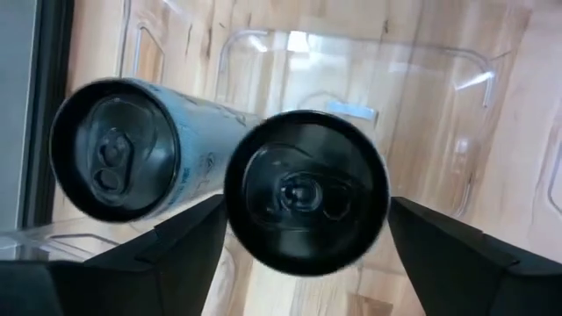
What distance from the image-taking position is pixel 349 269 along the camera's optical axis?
0.26m

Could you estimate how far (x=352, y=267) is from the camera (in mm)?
254

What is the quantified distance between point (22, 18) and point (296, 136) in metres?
0.34

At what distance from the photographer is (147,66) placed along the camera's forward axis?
0.27 metres

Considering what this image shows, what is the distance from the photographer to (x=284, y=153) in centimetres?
10.6

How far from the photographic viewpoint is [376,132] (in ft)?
0.79

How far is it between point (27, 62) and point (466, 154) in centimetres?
41.4

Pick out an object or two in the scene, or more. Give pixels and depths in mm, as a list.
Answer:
- pale blue can [132, 150]: 104 mm
- dark-topped can [306, 195]: 104 mm

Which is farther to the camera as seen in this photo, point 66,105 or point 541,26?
point 541,26

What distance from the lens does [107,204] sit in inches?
4.25

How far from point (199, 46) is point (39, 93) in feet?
0.56

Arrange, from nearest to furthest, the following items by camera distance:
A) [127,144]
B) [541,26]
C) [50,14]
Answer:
1. [127,144]
2. [541,26]
3. [50,14]

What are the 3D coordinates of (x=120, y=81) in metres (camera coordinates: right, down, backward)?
(-0.059, -0.029, -0.102)

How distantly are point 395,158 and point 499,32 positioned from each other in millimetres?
124

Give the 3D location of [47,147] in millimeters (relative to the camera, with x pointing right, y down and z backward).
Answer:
(-244, -13, -291)

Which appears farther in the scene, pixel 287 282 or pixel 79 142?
pixel 287 282

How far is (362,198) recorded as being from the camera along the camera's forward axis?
103 millimetres

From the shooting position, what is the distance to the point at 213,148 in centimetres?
12.5
